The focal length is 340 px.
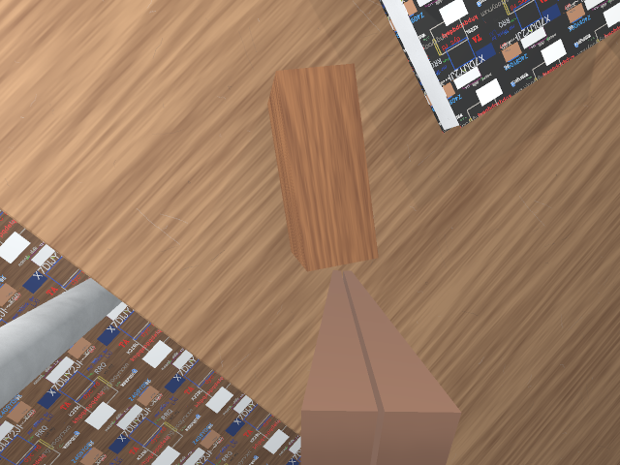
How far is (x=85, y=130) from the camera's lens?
235mm

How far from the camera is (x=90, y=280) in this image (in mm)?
758

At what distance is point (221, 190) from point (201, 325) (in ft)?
0.341

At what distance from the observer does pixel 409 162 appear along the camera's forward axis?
28.1 cm

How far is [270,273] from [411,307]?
0.409 ft

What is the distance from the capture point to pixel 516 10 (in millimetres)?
257

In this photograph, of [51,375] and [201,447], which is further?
[201,447]

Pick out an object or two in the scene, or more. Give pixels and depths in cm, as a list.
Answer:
- block (323,166): 19.6 cm

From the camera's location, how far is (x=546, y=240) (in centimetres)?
31.4

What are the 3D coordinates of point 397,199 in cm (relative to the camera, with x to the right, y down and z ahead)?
(7.2, -2.7, 28.3)

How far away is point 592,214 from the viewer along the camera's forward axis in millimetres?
320

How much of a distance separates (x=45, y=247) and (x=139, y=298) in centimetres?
81.0

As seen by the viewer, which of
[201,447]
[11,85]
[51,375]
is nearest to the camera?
[11,85]

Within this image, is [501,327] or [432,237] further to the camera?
[501,327]

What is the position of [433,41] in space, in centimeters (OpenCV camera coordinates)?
(8.9, -13.8, 24.8)

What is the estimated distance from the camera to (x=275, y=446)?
1.035 m

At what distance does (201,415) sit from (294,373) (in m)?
0.861

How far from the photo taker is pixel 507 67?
261 millimetres
